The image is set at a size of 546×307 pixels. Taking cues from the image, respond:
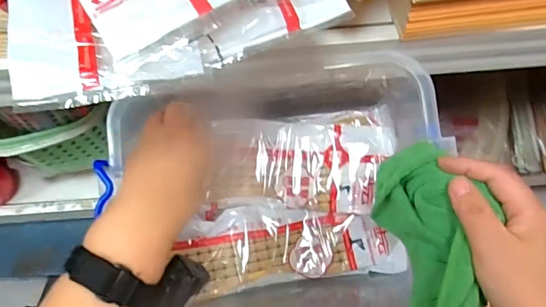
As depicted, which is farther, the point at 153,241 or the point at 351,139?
the point at 351,139

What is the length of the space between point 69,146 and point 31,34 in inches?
19.05

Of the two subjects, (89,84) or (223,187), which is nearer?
(89,84)

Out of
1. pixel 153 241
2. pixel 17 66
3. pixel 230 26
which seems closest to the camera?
pixel 17 66

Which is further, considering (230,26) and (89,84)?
(230,26)

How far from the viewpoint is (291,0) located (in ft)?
0.90

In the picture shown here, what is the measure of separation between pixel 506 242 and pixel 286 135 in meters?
0.26

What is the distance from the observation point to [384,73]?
0.50 m

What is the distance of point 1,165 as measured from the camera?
2.590ft

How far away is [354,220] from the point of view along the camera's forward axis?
50.0 cm

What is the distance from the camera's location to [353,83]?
0.51 m

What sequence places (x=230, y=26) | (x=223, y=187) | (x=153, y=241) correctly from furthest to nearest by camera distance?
(x=223, y=187)
(x=153, y=241)
(x=230, y=26)

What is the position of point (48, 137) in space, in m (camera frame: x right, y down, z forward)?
(-0.310, -0.022, 0.607)

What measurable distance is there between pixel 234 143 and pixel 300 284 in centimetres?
17.8

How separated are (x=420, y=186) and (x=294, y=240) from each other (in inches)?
7.12

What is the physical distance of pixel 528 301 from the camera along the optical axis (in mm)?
305

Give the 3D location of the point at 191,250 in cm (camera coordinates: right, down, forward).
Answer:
(-8.9, 10.7, 48.4)

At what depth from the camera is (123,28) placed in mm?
238

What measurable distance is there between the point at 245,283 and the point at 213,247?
0.05 metres

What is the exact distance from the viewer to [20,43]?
0.758 feet

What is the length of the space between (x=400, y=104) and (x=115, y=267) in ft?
1.13

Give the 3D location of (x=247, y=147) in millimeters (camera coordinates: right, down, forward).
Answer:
(-28, -7, 500)

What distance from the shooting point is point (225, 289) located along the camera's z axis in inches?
18.91
